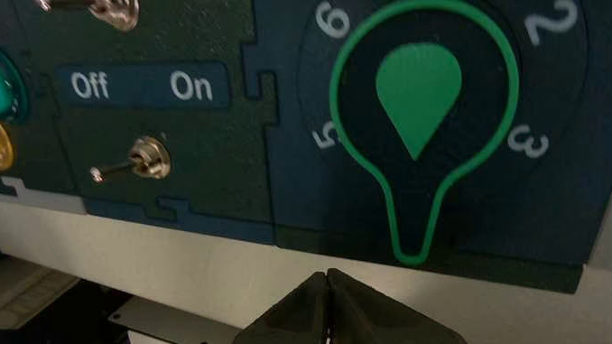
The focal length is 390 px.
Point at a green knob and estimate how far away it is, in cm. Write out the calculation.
Position in the image: (420, 95)
Endpoints: (334, 67), (483, 163)
Apparent size = √((483 − 334)² + (163 − 67)²) = 177 px
True size ≈ 4.1 cm
Depth = focal length × true size / apparent size = 390 × 4.1 / 177 = 9.0 cm
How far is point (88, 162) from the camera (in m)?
0.165
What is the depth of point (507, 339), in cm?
23.3
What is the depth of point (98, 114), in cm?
15.0
